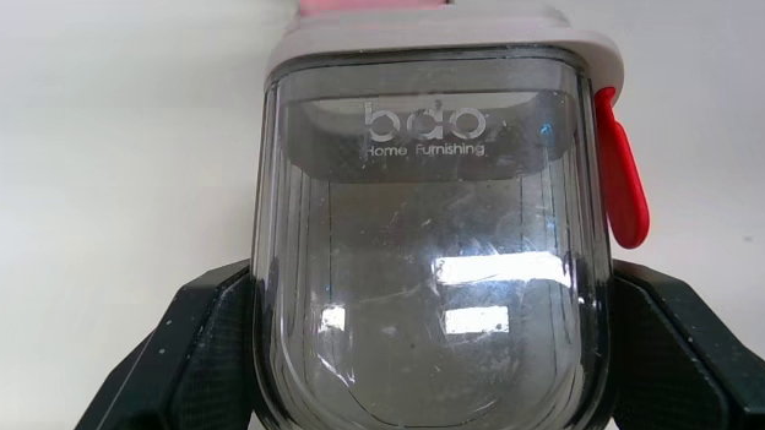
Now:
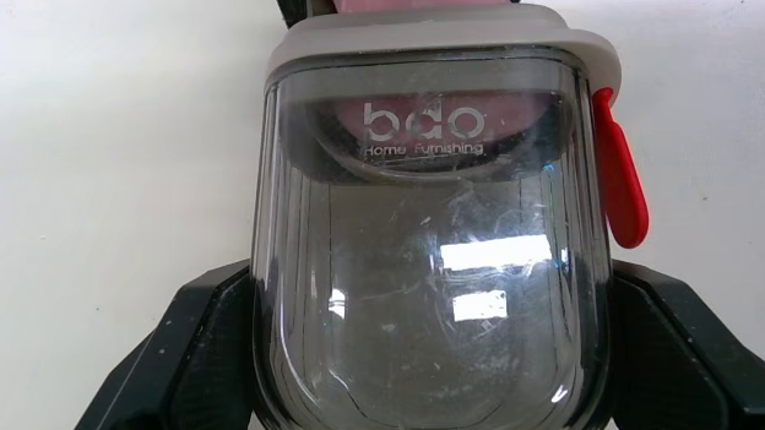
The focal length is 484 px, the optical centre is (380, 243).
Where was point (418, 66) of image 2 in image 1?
moved
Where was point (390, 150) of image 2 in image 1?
moved
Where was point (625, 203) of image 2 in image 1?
on the gripper
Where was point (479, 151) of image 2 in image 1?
moved
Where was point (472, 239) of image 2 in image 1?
moved
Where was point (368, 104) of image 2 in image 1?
moved
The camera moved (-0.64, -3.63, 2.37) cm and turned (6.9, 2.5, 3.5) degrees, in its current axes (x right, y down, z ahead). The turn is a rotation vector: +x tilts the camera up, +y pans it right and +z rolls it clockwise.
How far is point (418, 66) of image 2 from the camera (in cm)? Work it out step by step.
In image 1: it moved, so can't triangulate
Depth ≈ 9.0 cm
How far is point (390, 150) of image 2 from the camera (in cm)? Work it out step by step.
In image 1: it moved, so can't triangulate
Depth ≈ 8.9 cm
